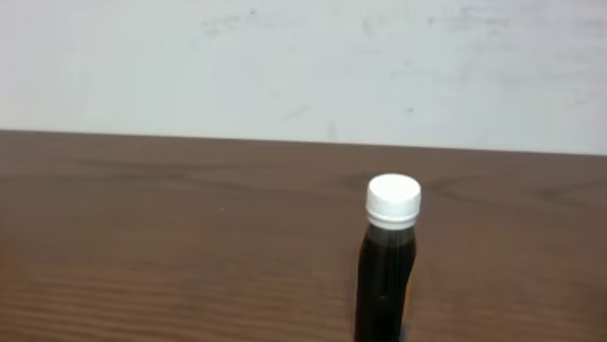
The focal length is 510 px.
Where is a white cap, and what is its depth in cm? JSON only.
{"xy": [394, 189], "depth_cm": 28.1}
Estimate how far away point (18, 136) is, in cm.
64.9
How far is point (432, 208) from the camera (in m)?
0.485
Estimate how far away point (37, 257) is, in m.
0.426
